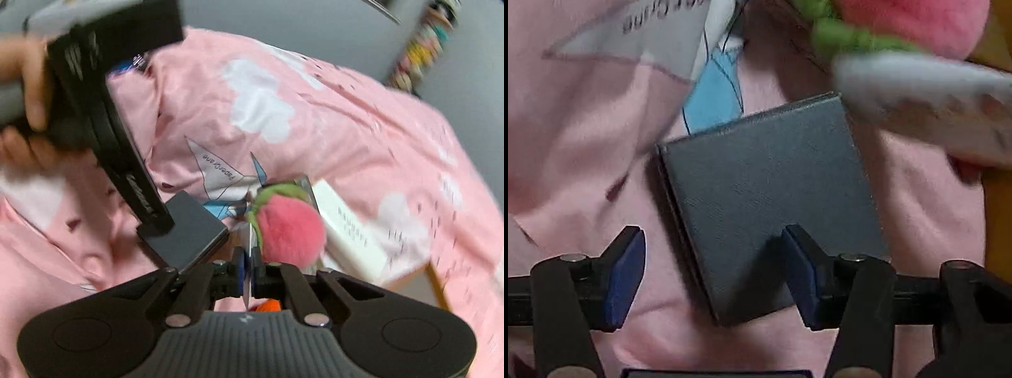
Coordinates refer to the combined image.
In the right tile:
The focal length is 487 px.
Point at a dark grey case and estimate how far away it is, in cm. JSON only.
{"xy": [766, 189], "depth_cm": 17.5}
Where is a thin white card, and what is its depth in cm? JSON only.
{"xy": [974, 111], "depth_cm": 14.2}
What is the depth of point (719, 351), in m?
0.186
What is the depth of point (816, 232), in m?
0.176
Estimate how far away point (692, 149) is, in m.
0.173
